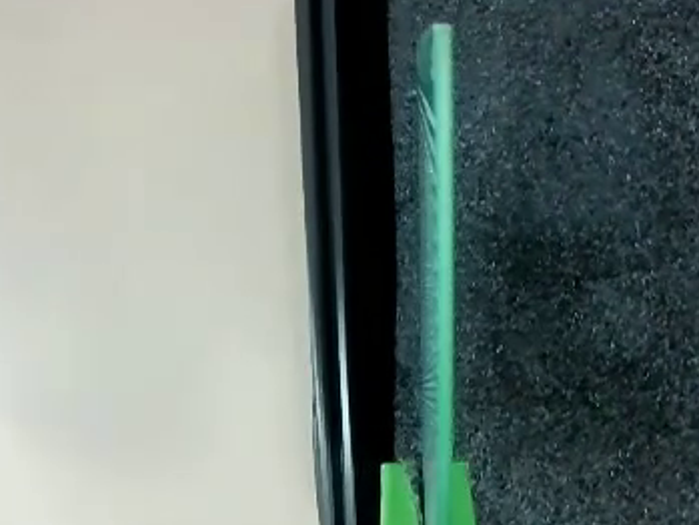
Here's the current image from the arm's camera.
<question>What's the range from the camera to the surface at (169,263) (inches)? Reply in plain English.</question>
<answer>The distance from the camera to the surface at (169,263) is 8.8 inches.</answer>
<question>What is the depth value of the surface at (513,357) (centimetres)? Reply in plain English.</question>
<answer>The estimated depth of the surface at (513,357) from the camera is 17.7 centimetres.</answer>
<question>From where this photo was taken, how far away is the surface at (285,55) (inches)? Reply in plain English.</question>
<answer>The surface at (285,55) is at a depth of 7.7 inches.</answer>
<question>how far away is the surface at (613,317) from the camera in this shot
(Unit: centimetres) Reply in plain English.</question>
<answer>The camera is separated from the surface at (613,317) by 16.6 centimetres.</answer>
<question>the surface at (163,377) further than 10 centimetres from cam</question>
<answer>yes</answer>
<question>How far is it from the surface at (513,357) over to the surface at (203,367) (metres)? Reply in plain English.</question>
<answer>Straight-line distance, the surface at (513,357) to the surface at (203,367): 0.102 metres.</answer>
